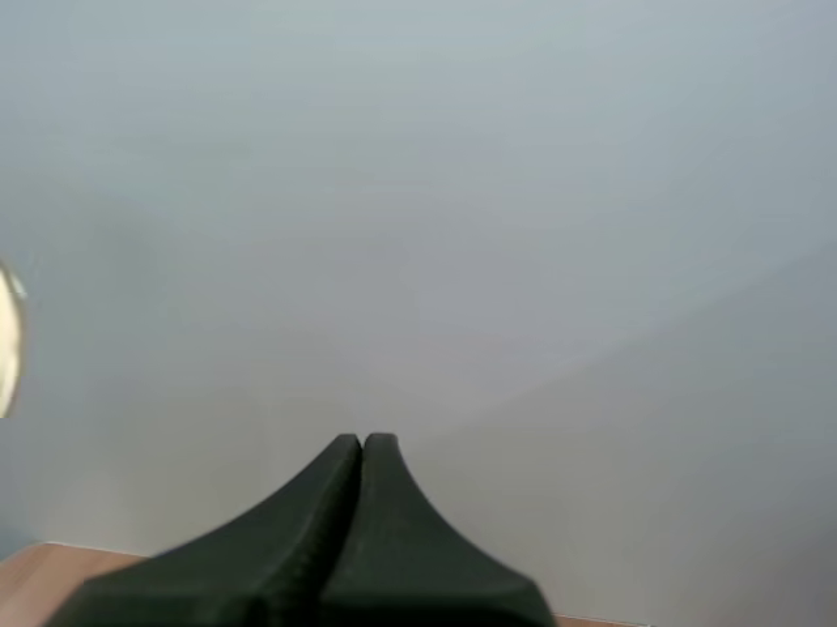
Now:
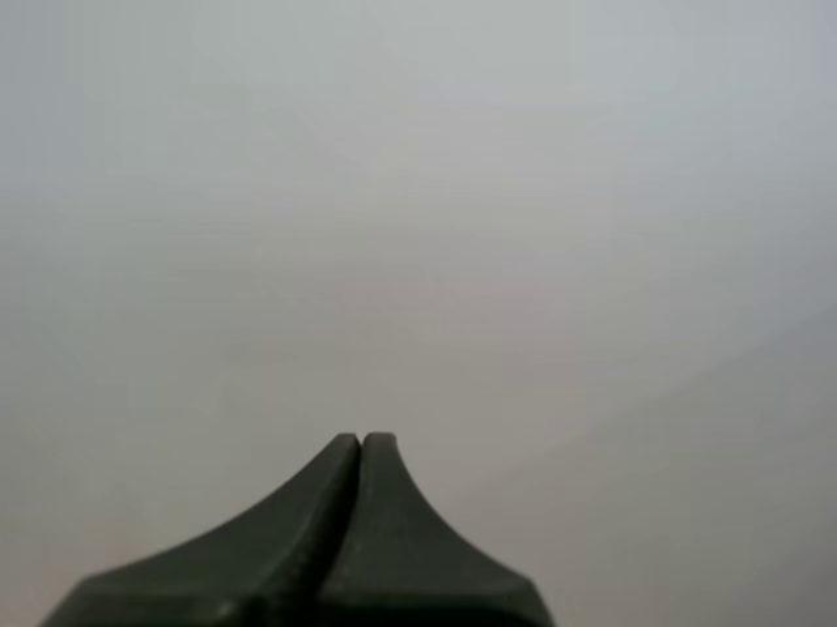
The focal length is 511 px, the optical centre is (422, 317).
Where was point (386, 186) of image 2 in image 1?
[405, 53]
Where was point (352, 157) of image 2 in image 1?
[357, 18]
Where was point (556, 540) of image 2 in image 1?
[618, 440]
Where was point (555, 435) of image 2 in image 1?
[620, 339]
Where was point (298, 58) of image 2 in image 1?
out of view
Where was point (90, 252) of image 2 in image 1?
[81, 169]
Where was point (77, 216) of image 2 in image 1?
[55, 127]
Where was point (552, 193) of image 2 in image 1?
[625, 43]
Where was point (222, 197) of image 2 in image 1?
[209, 89]
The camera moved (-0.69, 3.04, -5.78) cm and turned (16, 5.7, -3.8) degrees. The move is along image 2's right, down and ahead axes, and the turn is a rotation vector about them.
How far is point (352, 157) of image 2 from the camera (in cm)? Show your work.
Same point in image 1: (357, 18)
Lens distortion: small
With the camera's turn undone = (357, 18) rotated by (-16, -5.7, 3.8) degrees = (328, 179)
Shift in x = 328 - 352 = -24 px
Pixels from centre = 328 - 422 = -94 px
Depth = (focal length * move right - pixels from centre * move ahead) / shift = (511 * (-0.69) - (-94) * (-5.78)) / (-24) = (-352.59 - 543.32) / (-24) = -895.91 / (-24) = 37.3 cm
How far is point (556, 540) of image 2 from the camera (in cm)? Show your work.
Same point in image 1: (618, 440)
Lens distortion: small
With the camera's turn undone = (618, 440) rotated by (-16, -5.7, 3.8) degrees = (567, 612)
Shift in y = 612 - 540 = 72 px
Pixels from centre = 612 - 317 = 295 px
Depth = (focal length * move down - pixels from centre * move ahead) / shift = (511 * 3.04 - 295 * (-5.78)) / 72 = (1553.44 - (-1705.1)) / 72 = 3258.54 / 72 = 45.3 cm
